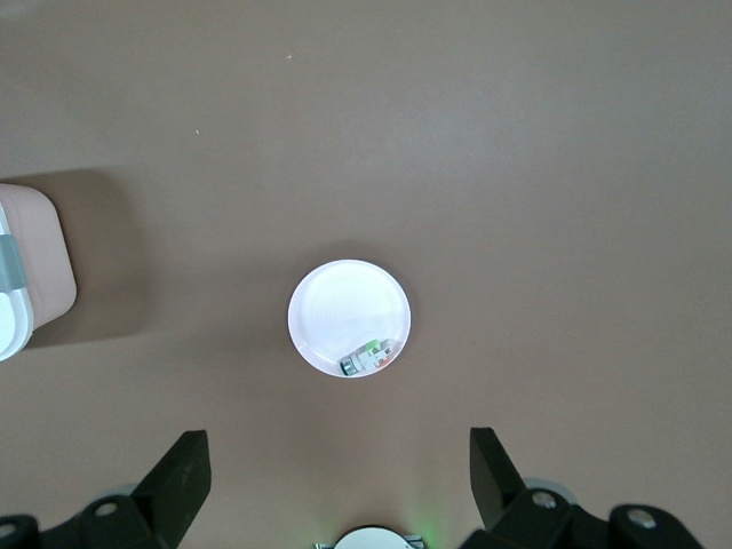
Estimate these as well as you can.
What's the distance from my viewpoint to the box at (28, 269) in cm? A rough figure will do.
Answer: 55 centimeters
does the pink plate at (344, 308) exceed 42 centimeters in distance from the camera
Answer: yes
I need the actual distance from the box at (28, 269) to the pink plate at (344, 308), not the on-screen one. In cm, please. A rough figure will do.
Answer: 42 centimeters
